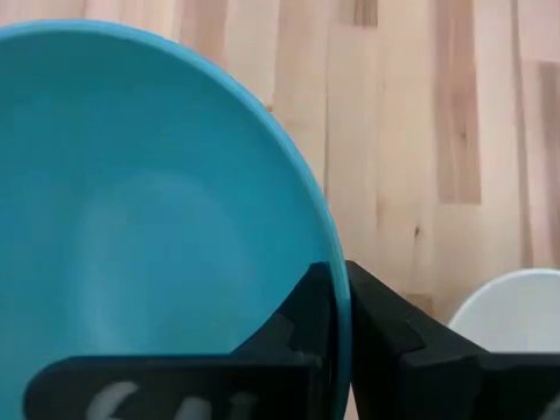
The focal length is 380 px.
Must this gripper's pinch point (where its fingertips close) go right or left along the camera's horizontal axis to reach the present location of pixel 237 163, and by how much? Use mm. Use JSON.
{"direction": "left", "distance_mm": 29}

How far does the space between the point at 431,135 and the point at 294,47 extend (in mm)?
140

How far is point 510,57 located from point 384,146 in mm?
154

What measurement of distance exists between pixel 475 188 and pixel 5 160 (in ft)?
1.030

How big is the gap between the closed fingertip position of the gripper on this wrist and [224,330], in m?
0.054

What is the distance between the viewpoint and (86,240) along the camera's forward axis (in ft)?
0.477

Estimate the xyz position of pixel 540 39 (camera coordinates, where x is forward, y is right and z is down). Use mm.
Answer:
(342, 246, -161)

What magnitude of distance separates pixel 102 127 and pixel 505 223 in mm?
307

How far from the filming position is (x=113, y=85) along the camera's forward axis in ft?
0.382

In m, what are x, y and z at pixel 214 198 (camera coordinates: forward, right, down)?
(0.138, -0.024, -0.004)

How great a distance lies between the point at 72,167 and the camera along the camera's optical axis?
136 mm

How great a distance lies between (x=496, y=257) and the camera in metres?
0.299

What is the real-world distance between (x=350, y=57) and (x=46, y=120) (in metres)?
0.265

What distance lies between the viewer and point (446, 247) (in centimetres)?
29.9

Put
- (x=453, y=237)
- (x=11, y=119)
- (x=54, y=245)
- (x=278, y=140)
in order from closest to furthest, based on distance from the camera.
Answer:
(x=278, y=140)
(x=11, y=119)
(x=54, y=245)
(x=453, y=237)

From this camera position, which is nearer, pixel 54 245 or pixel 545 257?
pixel 54 245

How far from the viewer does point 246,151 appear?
122mm

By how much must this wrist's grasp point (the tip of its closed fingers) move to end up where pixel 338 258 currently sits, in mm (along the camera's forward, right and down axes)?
(-21, -1, -9)

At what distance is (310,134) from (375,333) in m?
0.258

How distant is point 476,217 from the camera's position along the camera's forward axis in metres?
0.305

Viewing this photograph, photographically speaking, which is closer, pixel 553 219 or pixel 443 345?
pixel 443 345

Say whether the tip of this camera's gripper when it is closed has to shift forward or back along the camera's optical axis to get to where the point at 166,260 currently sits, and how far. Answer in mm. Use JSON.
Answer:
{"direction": "forward", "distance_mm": 36}

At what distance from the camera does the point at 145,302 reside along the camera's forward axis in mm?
146

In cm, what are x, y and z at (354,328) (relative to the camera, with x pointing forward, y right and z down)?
(8.3, 1.7, 2.6)

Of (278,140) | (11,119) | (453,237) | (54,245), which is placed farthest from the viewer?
(453,237)

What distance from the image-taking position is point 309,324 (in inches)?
2.68

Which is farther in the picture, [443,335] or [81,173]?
[81,173]
